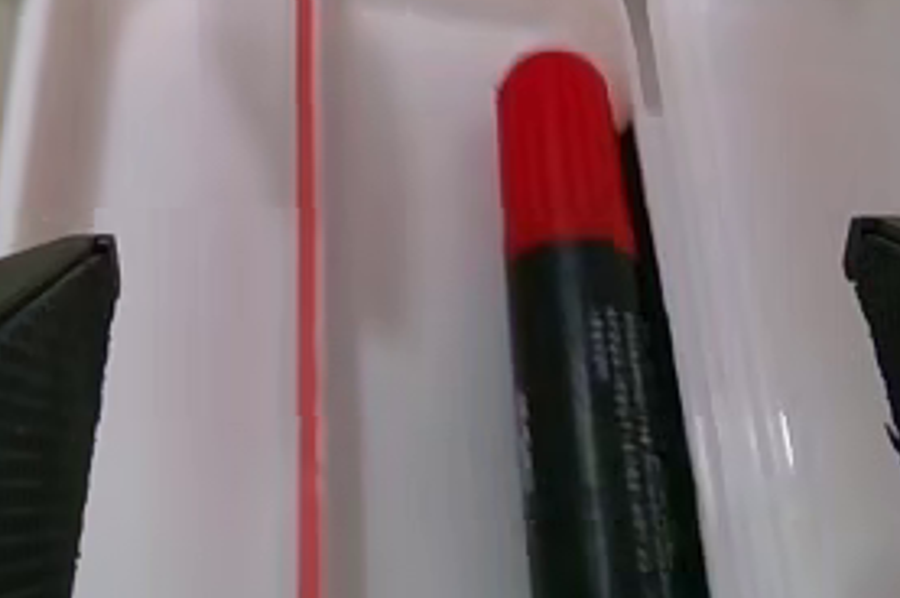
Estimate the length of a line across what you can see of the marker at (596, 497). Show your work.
Real size ≈ 2.0 cm
Edge pixels: (528, 504), (690, 489)
Size in the image = √((690 - 528)² + (504 - 489)²) = 163 px
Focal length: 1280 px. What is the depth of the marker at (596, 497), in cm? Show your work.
Depth = focal length · real size / size in the image = 1280 · 2.0 / 163 = 15.7 cm
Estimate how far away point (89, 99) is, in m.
0.180
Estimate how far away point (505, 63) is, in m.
0.197
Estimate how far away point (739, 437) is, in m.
0.161
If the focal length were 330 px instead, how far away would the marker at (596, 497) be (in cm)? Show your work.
Depth = focal length · real size / size in the image = 330 · 2.0 / 163 = 4.0 cm
